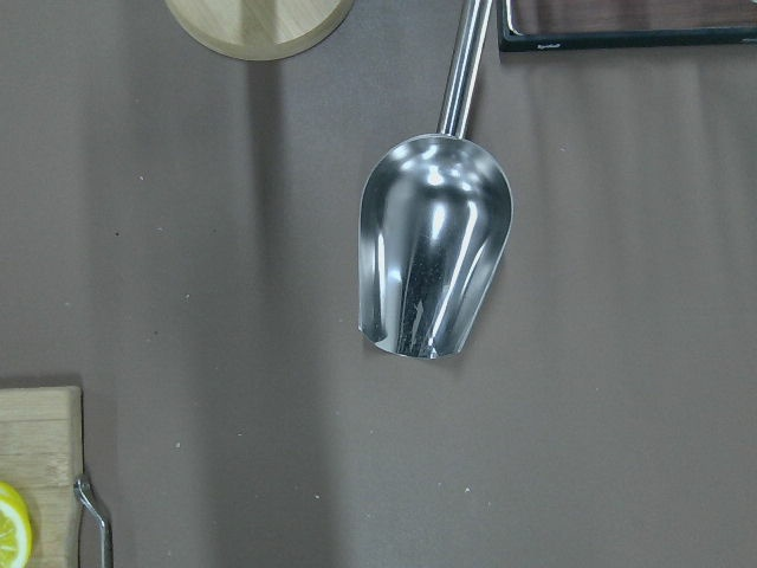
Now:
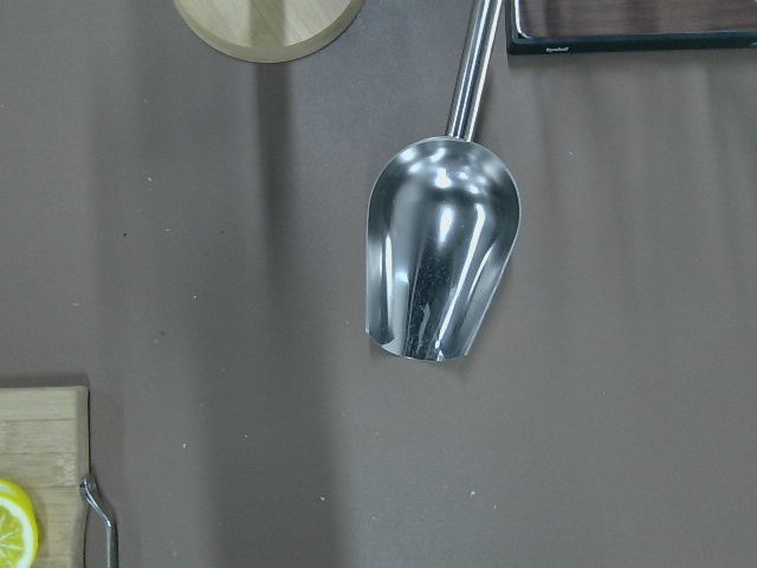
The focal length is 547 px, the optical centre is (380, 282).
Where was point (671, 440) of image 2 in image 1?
[664, 436]
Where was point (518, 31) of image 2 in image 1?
[510, 28]
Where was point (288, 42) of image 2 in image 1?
[279, 39]
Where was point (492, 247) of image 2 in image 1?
[485, 245]
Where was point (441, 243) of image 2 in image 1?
[434, 240]
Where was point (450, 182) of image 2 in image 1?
[442, 180]
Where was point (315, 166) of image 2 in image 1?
[307, 164]
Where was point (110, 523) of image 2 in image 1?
[104, 523]
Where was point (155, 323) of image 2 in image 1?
[148, 323]
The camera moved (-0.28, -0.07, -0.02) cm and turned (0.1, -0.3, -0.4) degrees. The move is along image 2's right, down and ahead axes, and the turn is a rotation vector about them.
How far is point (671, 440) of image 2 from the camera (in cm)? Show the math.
In image 1: (664, 436)
Lens distortion: small
With the camera's turn undone = (664, 436) rotated by (-0.1, 0.3, 0.4) degrees = (667, 439)
Shift in x = 667 - 671 = -4 px, too small to triangulate
Estimated depth ≈ 37.1 cm
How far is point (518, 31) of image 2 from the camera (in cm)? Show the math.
In image 1: (510, 28)
Lens distortion: small
With the camera's turn undone = (510, 28) rotated by (-0.1, 0.3, 0.4) degrees = (515, 30)
Shift in x = 515 - 518 = -3 px, too small to triangulate
Estimated depth ≈ 38.3 cm
